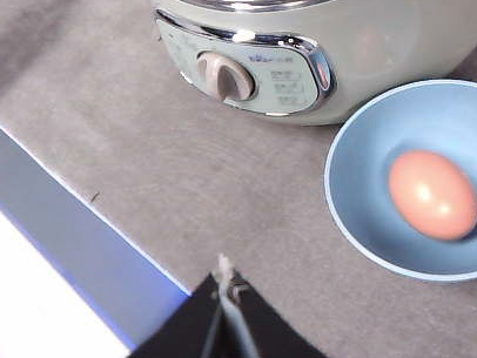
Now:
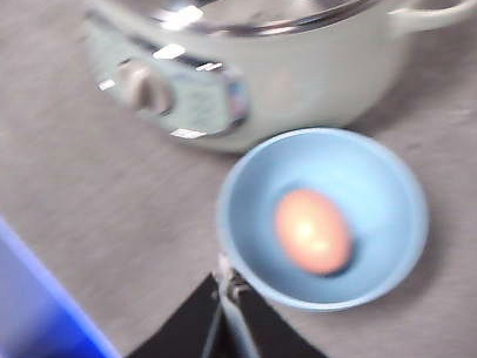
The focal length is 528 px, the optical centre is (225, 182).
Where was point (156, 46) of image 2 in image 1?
[227, 32]
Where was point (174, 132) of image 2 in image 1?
[263, 114]
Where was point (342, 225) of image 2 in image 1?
[466, 183]
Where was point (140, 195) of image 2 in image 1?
[241, 184]
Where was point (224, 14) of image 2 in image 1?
out of view
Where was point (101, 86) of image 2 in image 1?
[186, 80]
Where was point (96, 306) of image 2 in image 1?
hidden
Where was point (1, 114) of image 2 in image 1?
[99, 127]
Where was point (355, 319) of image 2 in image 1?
out of view
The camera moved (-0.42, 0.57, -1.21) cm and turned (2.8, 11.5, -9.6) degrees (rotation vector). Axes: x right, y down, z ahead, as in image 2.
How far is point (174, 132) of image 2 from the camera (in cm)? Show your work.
In image 1: (263, 114)
Lens distortion: small
Without the rotation = (263, 114) rotated by (-2.8, -11.5, 9.6) degrees = (166, 138)
Shift in x = 166 - 174 = -8 px, too small to triangulate
Depth ≈ 36.9 cm
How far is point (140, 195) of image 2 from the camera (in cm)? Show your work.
In image 1: (241, 184)
Lens distortion: small
Without the rotation = (241, 184) rotated by (-2.8, -11.5, 9.6) degrees = (132, 204)
Shift in y = 204 - 195 = 9 px, too small to triangulate
Depth ≈ 39.6 cm
